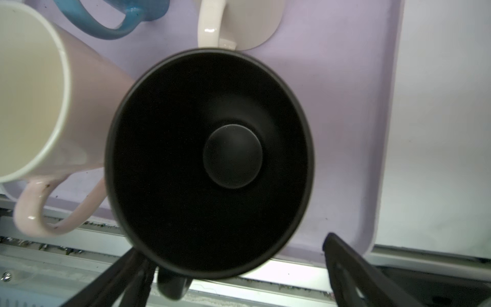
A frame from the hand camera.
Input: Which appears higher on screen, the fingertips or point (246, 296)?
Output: the fingertips
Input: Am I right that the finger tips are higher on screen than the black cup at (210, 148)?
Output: no
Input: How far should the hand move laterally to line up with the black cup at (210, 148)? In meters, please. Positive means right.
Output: -0.025
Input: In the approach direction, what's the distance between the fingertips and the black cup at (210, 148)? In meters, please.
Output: 0.080
